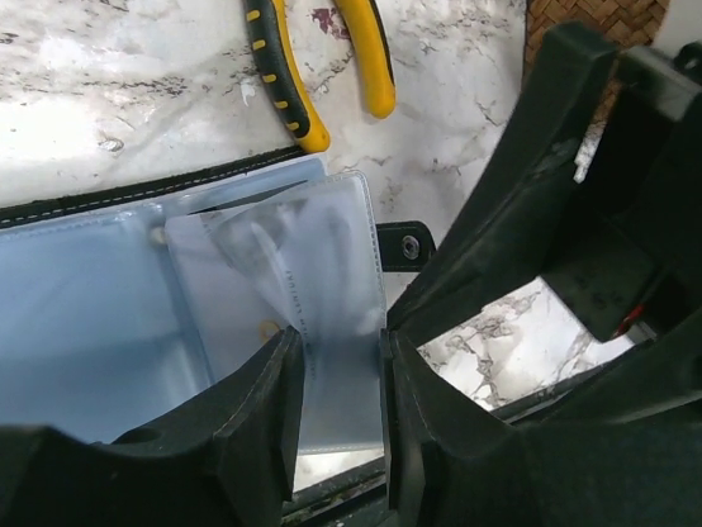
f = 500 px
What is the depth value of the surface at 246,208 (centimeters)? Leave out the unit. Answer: 13.6
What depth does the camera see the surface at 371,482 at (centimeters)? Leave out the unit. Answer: 27.5
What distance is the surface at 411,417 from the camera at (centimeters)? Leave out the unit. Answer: 8.8
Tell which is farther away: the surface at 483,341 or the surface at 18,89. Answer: surface at 483,341
